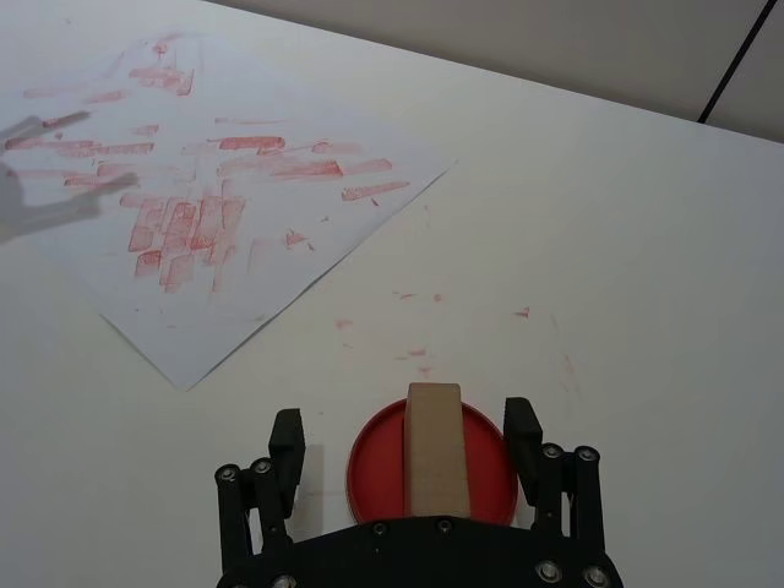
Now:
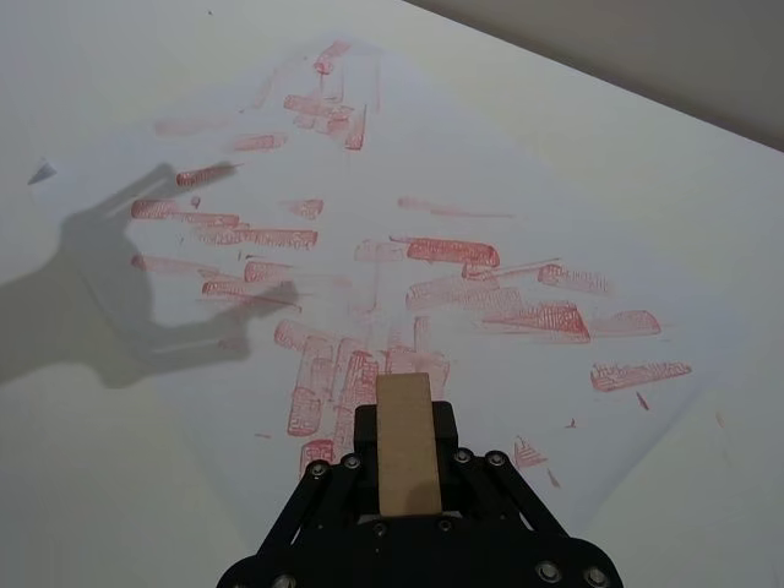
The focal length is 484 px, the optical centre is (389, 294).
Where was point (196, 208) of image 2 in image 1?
[59, 139]
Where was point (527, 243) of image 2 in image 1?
[305, 132]
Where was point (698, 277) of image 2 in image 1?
[422, 137]
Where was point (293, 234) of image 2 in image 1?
[134, 146]
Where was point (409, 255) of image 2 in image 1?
[221, 148]
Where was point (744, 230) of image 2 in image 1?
[456, 110]
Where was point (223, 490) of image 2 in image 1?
[81, 285]
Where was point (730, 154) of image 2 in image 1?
[452, 71]
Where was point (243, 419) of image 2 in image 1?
[95, 247]
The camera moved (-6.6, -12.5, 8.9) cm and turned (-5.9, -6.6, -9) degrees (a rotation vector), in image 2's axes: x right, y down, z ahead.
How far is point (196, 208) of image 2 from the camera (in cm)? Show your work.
Match in image 1: (59, 139)
Lens distortion: small
With the camera's turn undone = (59, 139) rotated by (5.9, 6.6, 9) degrees = (154, 49)
Shift in y = 49 - 208 = -159 px
Pixels from centre = 49 - 294 = -245 px
Depth = (focal length · move down - pixels from centre · move ahead) / shift = (484 · (-12.5) - (-245) · 8.9) / (-159) = (-6050 - (-2180.5)) / (-159) = -3869.5 / (-159) = 24.3 cm
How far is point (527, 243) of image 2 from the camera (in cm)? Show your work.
Match in image 1: (305, 132)
Lens distortion: small
With the camera's turn undone = (305, 132) rotated by (5.9, 6.6, 9) degrees = (390, 69)
Shift in y = 69 - 243 = -174 px
Pixels from centre = 69 - 294 = -225 px
Depth = (focal length · move down - pixels from centre · move ahead) / shift = (484 · (-12.5) - (-225) · 8.9) / (-174) = (-6050 - (-2002.5)) / (-174) = -4047.5 / (-174) = 23.3 cm
